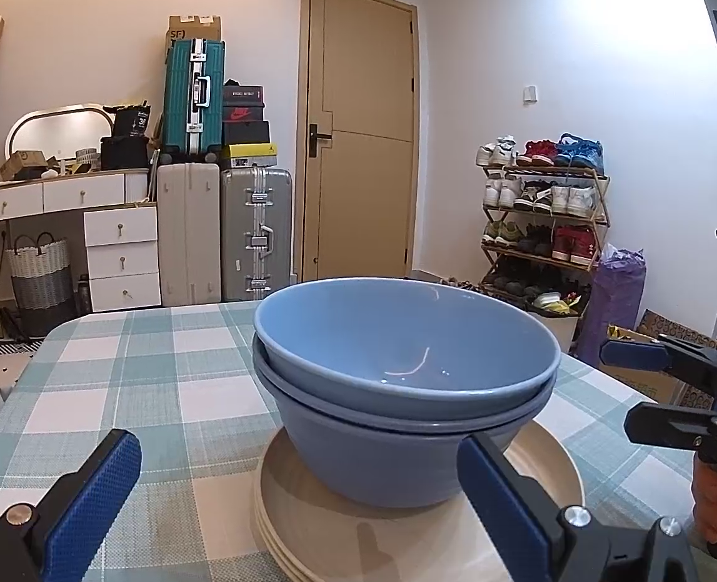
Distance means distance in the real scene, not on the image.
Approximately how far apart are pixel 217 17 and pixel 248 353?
211.2 cm

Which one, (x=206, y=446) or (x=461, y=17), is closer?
(x=206, y=446)

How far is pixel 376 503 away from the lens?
172 millimetres

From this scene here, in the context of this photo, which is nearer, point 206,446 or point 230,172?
point 206,446

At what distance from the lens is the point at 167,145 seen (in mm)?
1521

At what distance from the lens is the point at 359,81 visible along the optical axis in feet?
7.669

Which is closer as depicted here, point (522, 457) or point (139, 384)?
point (522, 457)

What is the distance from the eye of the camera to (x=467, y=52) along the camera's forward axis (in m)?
2.185

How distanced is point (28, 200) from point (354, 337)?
1.702m

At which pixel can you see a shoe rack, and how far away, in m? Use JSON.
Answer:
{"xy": [539, 223], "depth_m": 1.847}

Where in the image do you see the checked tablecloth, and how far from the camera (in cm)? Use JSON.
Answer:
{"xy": [159, 393], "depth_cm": 31.8}

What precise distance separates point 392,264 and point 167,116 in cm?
188.4

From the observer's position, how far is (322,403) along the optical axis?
14.1 centimetres

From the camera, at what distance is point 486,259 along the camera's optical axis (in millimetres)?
2355

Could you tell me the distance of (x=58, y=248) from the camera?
1349 mm

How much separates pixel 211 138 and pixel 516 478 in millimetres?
1855

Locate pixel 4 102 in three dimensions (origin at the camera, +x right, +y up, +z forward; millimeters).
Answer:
(-1840, 1117, 1221)

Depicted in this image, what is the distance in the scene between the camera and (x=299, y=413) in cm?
14.8

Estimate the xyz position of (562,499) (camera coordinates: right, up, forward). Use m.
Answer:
(0.132, -0.123, 0.188)
